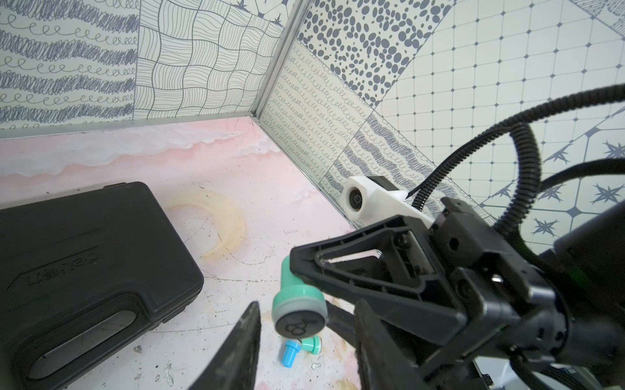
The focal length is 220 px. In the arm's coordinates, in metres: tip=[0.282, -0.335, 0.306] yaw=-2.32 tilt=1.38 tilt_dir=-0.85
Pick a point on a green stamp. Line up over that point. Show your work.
Green stamp: at (299, 315)
Going straight down, the gripper lands at: (303, 317)
Error right in the image ≈ -0.001 m
Error up in the image ≈ 0.001 m
Image right, in the arm's axes = (cos(yaw), sin(yaw)) = (cos(-2.32), sin(-2.32)) = (-0.681, -0.732)
Image up, in the arm's axes = (-sin(yaw), cos(yaw)) = (0.732, -0.681)
Move = error right × image right + error up × image up = -0.001 × (-0.681, -0.732) + 0.001 × (0.732, -0.681) = (0.001, 0.000) m
New position = tip + move = (0.282, -0.335) + (0.001, 0.000) = (0.283, -0.335) m
Distance to move = √(0.001² + 0.000²) = 0.001 m
Lined up before moving (within 0.02 m)? 0.001 < 0.02, so yes
